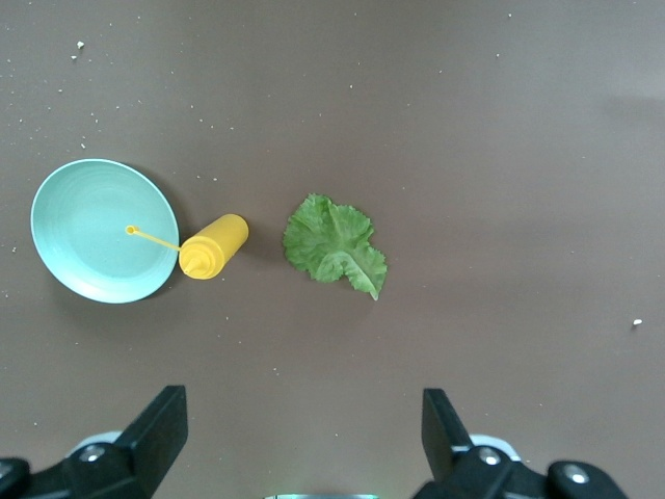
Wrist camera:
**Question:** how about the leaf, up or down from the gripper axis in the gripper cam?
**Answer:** up

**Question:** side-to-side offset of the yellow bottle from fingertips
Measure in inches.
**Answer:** 4.7 in left

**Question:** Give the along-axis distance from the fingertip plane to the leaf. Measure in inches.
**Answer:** roughly 15.6 in

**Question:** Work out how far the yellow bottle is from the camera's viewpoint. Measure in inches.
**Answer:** roughly 16.2 in

